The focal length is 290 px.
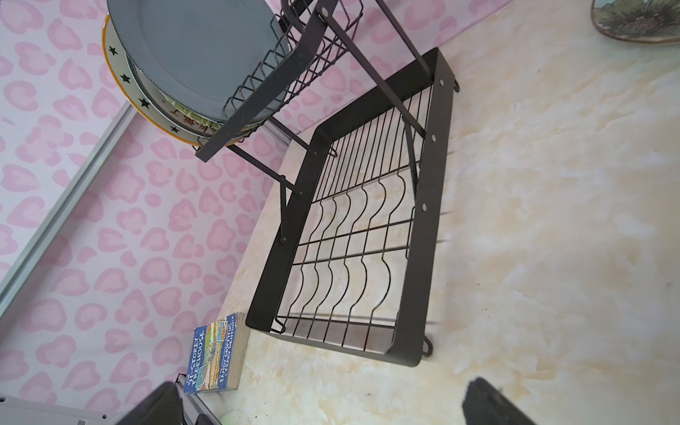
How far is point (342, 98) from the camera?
797 millimetres

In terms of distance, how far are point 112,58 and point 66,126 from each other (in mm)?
433

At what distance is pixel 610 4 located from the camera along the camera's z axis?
13.49 inches

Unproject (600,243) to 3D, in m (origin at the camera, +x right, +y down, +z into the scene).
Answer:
(0.212, 0.024, 0.253)

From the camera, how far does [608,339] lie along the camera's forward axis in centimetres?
22.0

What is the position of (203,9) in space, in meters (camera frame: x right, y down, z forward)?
(-0.177, -0.243, 0.376)

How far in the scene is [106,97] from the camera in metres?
0.681

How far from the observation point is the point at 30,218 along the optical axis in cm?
56.3

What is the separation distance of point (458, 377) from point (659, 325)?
142 millimetres

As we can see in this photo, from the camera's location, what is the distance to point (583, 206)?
0.905 ft

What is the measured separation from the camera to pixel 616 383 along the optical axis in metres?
0.206

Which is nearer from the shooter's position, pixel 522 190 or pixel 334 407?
pixel 522 190

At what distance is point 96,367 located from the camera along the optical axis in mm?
599

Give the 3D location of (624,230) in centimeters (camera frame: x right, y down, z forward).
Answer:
(22.4, 1.4, 24.7)

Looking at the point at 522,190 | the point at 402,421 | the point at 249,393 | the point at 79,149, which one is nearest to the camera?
the point at 402,421

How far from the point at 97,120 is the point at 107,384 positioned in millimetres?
578

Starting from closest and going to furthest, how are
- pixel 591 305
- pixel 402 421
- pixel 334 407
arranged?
pixel 591 305
pixel 402 421
pixel 334 407

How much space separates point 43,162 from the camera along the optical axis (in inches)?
23.22

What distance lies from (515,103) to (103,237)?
2.734 feet

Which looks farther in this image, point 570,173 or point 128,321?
point 128,321

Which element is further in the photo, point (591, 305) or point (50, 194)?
point (50, 194)

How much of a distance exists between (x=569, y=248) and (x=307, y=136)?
2.289ft

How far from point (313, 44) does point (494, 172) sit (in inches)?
9.57
